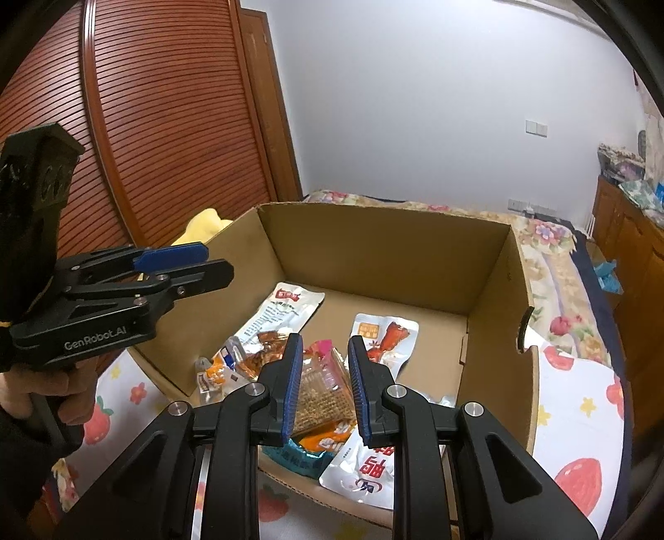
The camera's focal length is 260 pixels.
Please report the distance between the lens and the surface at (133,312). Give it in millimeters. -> 83mm.
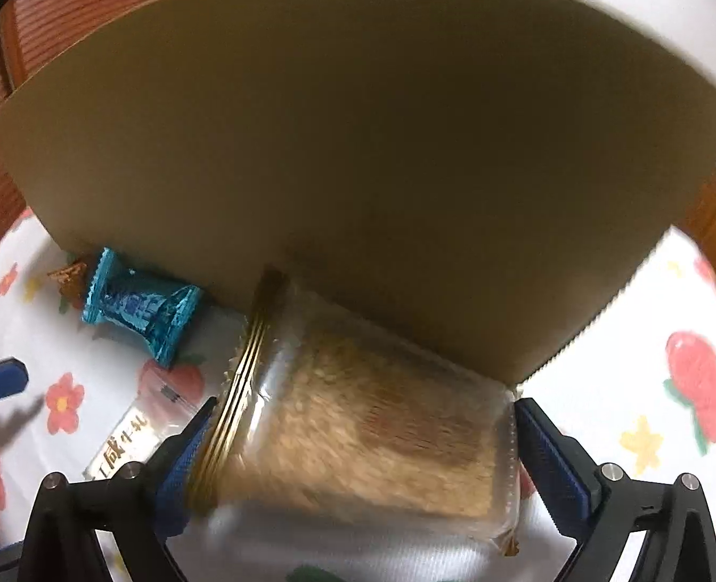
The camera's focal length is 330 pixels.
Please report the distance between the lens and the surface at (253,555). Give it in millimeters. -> 84mm.
